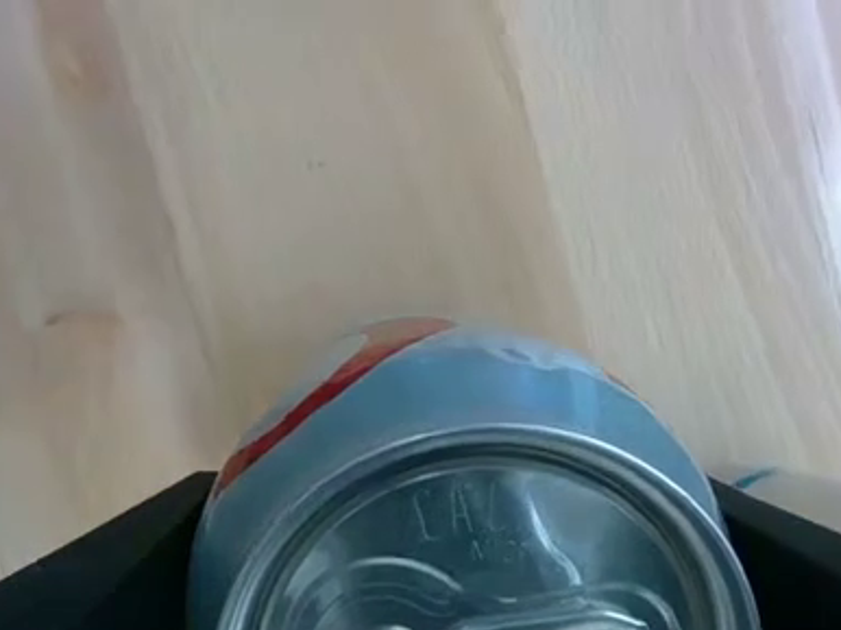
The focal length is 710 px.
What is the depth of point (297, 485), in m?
0.075
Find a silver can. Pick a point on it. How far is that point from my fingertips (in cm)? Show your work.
Where the fingertips would meet: pixel (463, 515), depth ~ 10.9 cm
Silver can: pixel (473, 613), depth ~ 7.6 cm
Forward = object depth - fingertip depth = 7.6 - 10.9 = -3.3 cm
Right of the fingertips ~ -0.2 cm
Down from the fingertips ~ 0.5 cm
Straight-line distance = sqrt(forward**2 + right**2 + down**2) = sqrt((-3.3)**2 + (-0.2)**2 + 0.5**2) = 3.3 cm
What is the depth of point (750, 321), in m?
0.220
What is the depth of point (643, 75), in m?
0.212
